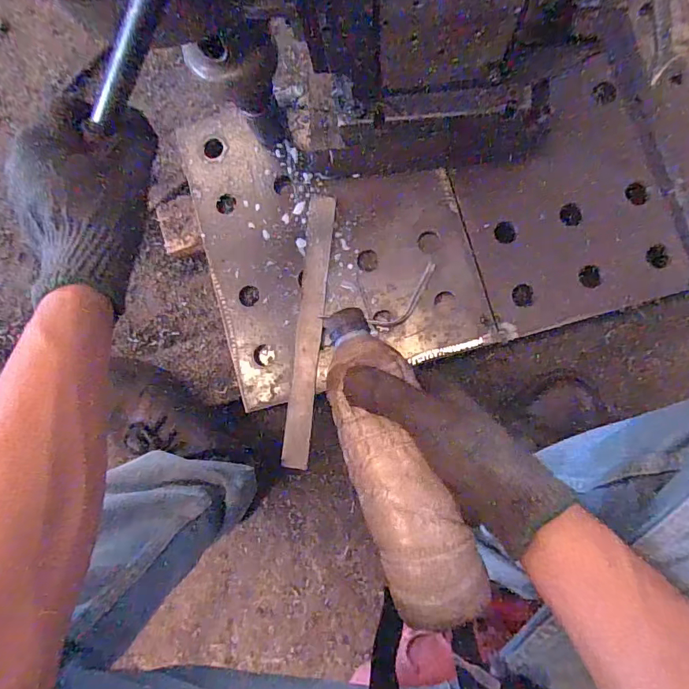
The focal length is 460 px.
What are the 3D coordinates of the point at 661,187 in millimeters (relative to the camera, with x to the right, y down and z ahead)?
(351, -175, 516)

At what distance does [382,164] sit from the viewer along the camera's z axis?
54.6 centimetres

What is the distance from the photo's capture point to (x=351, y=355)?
1.103 ft

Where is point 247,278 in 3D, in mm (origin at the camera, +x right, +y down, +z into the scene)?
(-119, -81, 568)

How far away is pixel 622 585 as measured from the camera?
10.35 inches

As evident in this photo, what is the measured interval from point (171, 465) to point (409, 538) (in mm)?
280

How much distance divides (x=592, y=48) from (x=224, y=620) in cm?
85.4

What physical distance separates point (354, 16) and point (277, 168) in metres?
0.181

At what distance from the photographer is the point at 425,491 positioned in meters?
0.304

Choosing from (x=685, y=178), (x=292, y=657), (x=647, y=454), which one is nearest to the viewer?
(x=647, y=454)

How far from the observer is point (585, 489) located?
400mm

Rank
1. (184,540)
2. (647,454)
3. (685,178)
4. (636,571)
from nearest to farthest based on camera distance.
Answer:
(636,571) < (647,454) < (184,540) < (685,178)

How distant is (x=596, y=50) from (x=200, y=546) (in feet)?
2.230

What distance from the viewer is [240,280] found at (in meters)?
0.568

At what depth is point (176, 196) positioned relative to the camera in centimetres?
64.0

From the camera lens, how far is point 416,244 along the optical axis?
1.784 feet

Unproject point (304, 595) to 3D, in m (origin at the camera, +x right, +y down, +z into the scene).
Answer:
(-0.055, 0.344, 0.636)

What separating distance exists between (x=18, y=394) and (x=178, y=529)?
0.220m

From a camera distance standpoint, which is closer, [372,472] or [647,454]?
[372,472]

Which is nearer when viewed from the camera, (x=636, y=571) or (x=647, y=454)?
(x=636, y=571)

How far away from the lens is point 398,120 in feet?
1.763

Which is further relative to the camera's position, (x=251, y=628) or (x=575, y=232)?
(x=251, y=628)

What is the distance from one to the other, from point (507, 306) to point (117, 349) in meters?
0.545
